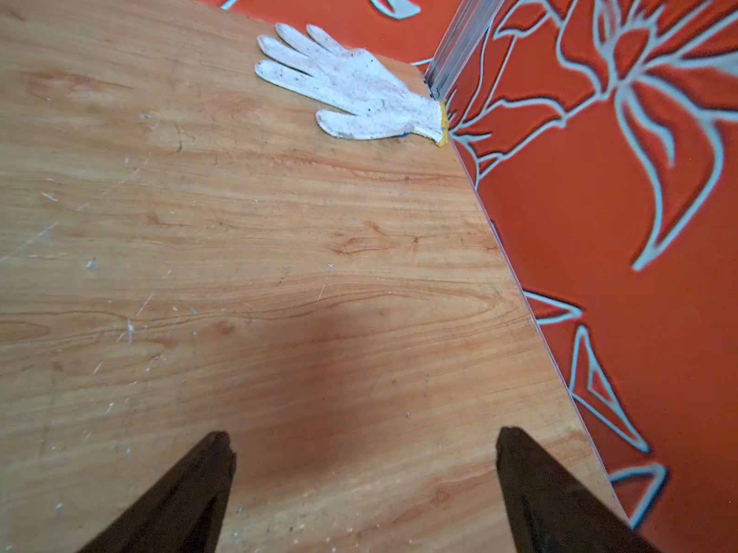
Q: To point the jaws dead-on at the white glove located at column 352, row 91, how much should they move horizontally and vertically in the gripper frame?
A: Move 17 millimetres left and 99 millimetres up to align with the white glove located at column 352, row 91.
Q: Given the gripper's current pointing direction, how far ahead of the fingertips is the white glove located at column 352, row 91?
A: Looks like 330 millimetres.
